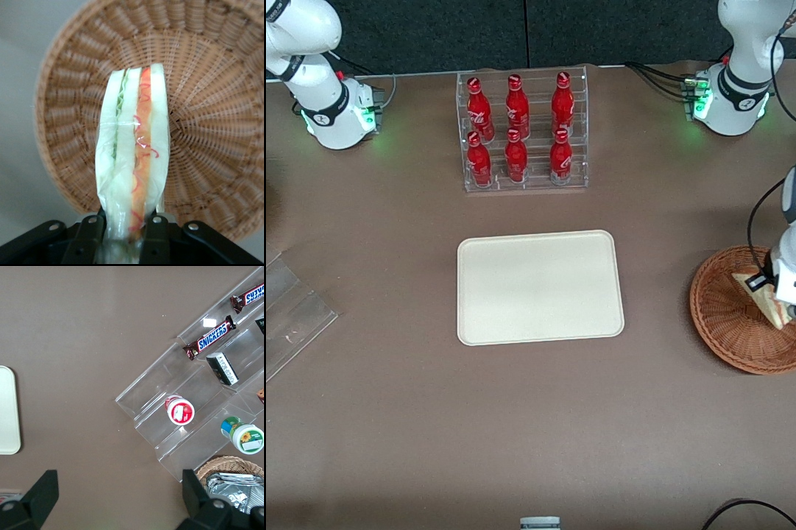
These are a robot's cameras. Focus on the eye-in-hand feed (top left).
- Find which of pixel (23, 208) and the sandwich @ (135, 159) lies farther from the camera.
= pixel (23, 208)
- 110mm — is the reddish-brown wicker basket @ (234, 120) closer than that to the camera? Reply YES or NO.
= NO
- Distance of pixel (175, 134) from the lens in mm?
= 258
- The sandwich @ (135, 159) and pixel (150, 170): distance in mm?
= 13
- Which lies at a shorter distance from the camera: pixel (71, 169) or pixel (150, 170)?
= pixel (150, 170)
- Between the reddish-brown wicker basket @ (234, 120) and pixel (71, 169), how far is it in mm?
= 207
